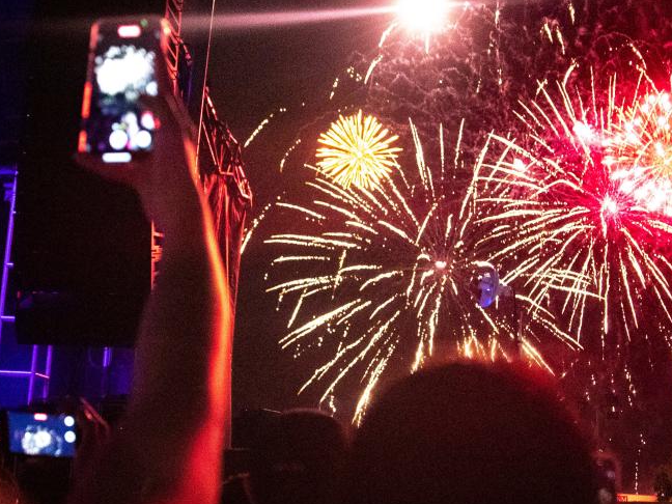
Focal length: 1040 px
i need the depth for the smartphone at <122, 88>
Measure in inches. ~42.2 in
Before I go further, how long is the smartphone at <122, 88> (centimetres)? ~15.0 cm
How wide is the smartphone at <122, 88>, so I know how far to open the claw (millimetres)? ~76 mm
